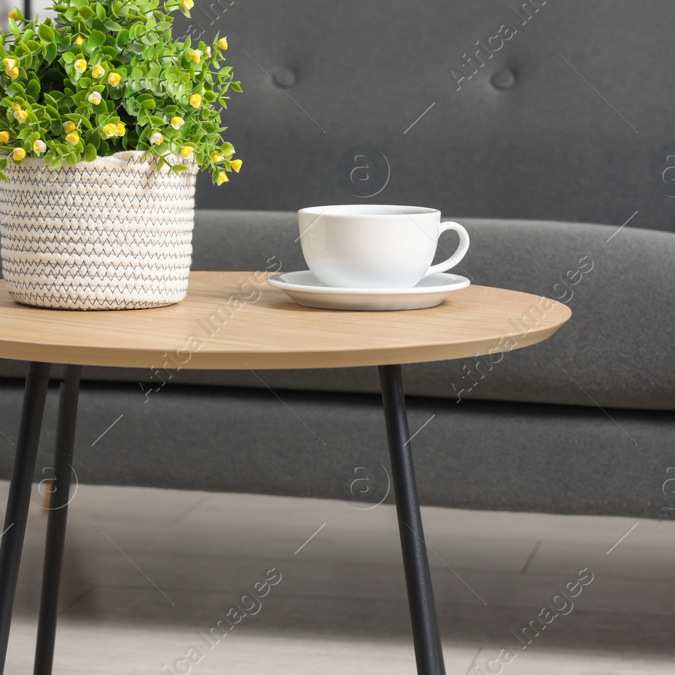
1. Determine the length of the white ceramic cup.
13 cm
2. how big is the white saucer lengthwise
15 cm
